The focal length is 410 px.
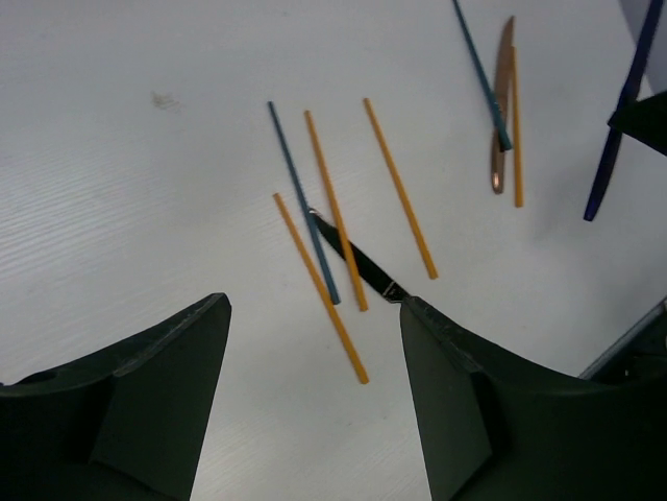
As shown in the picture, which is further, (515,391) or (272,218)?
(272,218)

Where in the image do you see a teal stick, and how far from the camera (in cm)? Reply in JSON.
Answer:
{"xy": [482, 73], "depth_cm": 44.0}

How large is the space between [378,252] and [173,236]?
0.181m

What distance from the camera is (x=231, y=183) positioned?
33.8 centimetres

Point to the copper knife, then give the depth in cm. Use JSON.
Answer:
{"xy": [503, 81], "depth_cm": 45.4}

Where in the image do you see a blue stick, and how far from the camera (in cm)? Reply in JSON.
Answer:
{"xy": [300, 199], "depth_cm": 35.7}

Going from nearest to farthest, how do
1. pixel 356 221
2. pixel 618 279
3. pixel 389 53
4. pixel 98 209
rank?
pixel 98 209 → pixel 356 221 → pixel 389 53 → pixel 618 279

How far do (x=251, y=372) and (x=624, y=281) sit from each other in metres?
0.478

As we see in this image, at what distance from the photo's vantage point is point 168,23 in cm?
32.7

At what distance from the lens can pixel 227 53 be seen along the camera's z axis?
1.127 feet

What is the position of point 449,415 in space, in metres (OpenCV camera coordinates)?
(0.027, 0.035, 0.090)

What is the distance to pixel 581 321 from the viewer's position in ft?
1.570

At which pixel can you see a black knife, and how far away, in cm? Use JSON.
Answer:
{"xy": [357, 254], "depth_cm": 37.4}

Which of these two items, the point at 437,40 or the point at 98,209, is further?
the point at 437,40

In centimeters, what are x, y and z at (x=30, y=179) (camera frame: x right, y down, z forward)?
(-21.2, -5.5, 28.5)

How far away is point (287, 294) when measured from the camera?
0.349 m

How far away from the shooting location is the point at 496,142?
443 millimetres

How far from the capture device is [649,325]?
513mm

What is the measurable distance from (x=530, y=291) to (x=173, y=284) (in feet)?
1.223

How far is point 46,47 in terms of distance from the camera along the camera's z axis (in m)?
0.294

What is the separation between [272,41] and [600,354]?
50.6cm
